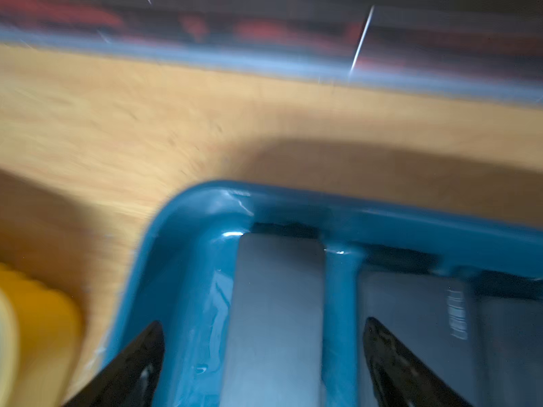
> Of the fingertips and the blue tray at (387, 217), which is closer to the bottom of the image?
the fingertips
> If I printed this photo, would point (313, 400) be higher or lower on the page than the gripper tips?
lower
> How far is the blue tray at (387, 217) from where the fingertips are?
9.4 cm
